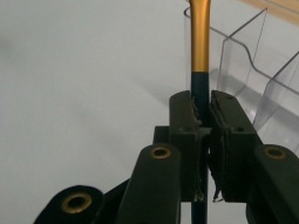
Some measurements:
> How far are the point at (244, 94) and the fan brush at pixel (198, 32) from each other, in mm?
It's about 127 mm.
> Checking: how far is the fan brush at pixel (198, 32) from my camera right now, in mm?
Maybe 91 mm.
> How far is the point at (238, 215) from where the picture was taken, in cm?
19.9 cm or so.
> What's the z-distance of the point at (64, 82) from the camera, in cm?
Estimated at 31.0 cm.
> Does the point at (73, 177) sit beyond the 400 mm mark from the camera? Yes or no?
No
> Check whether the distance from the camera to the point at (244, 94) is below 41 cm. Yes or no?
Yes
